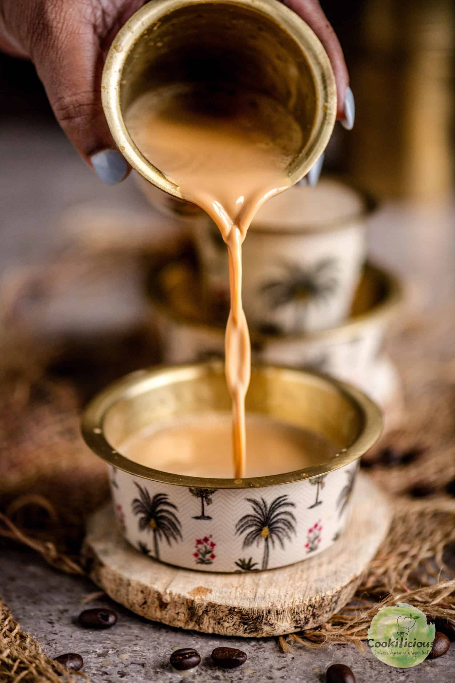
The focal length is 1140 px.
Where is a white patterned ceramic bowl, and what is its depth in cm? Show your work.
Location: (231, 503)
Endpoints: (92, 449), (356, 472)
Size in pixels = sqrt((356 - 92)^2 + (472 - 449)^2) = 265 px
True size: about 8.7 cm
Depth = focal length * true size / size in pixels = 1140 * 8.7 / 265 = 37.4 cm
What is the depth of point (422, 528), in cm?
42.1
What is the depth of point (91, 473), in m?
0.468
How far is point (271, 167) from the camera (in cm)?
37.3
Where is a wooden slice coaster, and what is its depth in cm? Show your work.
Location: (241, 590)
Endpoints: (105, 590), (367, 565)
Size in pixels = sqrt((367 - 105)^2 + (590 - 565)^2) = 263 px
True size: about 8.6 cm
Depth = focal length * true size / size in pixels = 1140 * 8.6 / 263 = 37.3 cm
